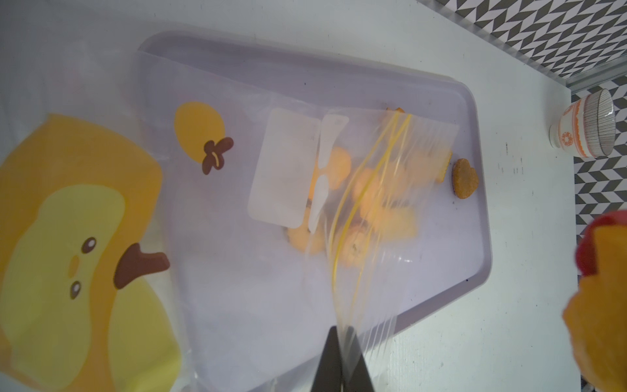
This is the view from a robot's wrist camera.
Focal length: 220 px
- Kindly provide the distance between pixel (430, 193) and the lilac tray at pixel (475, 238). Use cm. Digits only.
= 12
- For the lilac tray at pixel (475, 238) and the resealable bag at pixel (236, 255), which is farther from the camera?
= lilac tray
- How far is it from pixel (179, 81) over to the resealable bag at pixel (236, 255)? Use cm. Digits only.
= 13
